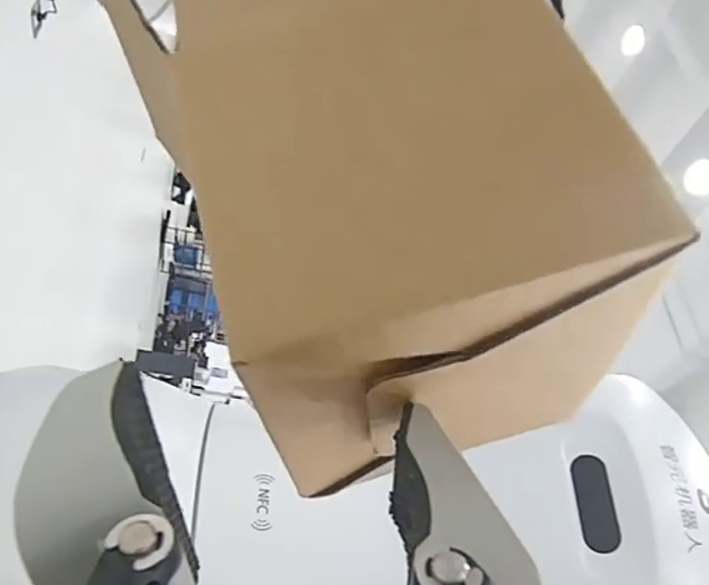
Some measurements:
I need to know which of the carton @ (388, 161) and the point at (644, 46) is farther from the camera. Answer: The point at (644, 46)
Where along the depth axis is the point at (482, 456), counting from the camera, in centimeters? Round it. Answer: 41 cm
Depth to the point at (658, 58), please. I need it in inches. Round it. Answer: 237 in
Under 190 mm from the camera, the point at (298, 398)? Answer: Yes
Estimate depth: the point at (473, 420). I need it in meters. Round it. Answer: 0.15 m
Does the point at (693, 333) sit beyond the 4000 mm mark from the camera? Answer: Yes
